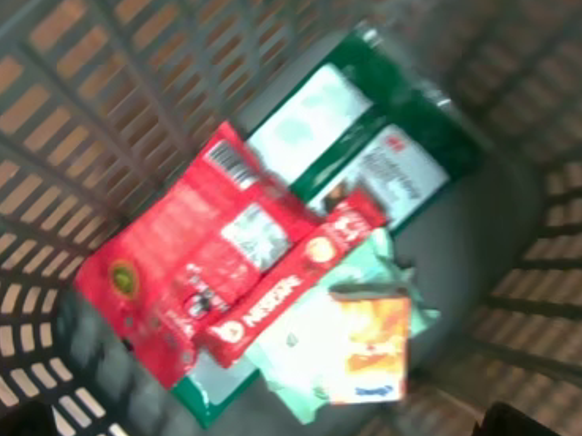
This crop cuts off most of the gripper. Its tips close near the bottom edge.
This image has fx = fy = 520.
If we only count the gripper's forward direction, how far is the red packet seen at (x=356, y=217) from the fingertips? Round it.
=> 27 centimeters
What's the sideways correction so the jaws line up with the red packet seen at (x=356, y=217)? Round it.
=> 7 centimeters right
